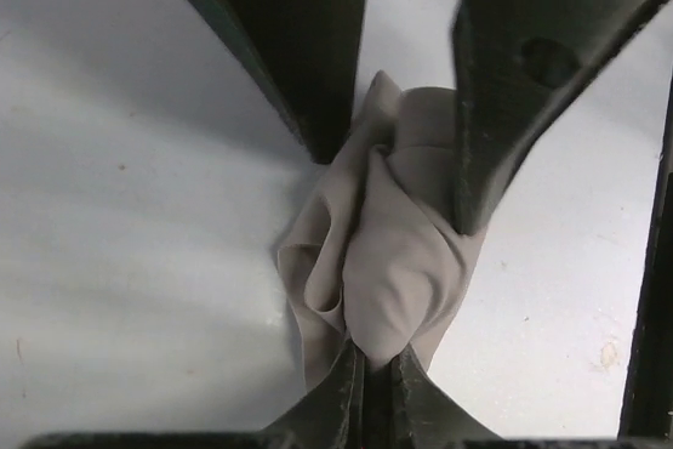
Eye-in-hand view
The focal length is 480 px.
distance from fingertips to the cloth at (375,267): 3.4 centimetres
